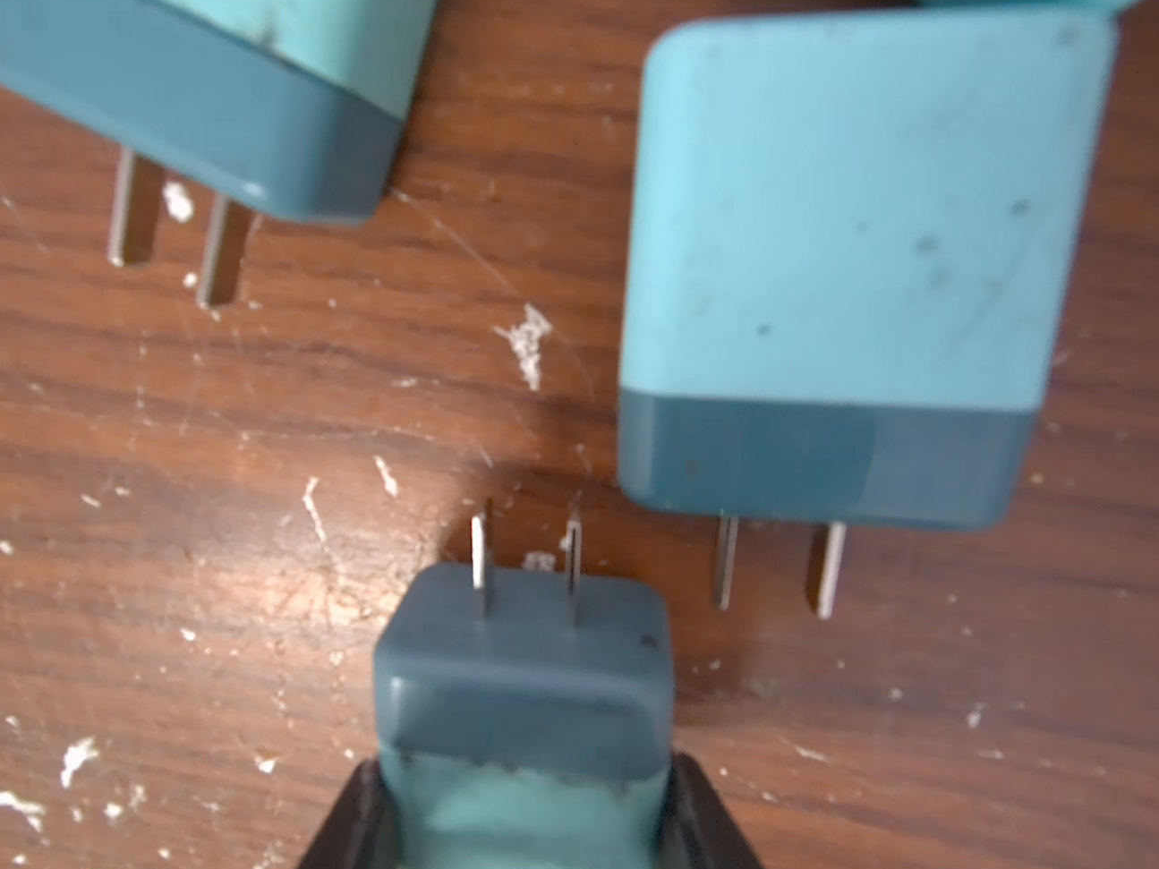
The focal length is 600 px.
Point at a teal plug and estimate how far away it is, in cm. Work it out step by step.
Pixel: (524, 689)
Edge pixels: (375, 709), (669, 739)
Apparent size = sqrt((669 - 375)^2 + (739 - 709)^2) = 296 px
Actual size ≈ 3.8 cm
Depth = focal length * actual size / apparent size = 600 * 3.8 / 296 = 7.7 cm
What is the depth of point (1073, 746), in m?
0.096
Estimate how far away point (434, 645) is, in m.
0.078
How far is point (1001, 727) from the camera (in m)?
0.097
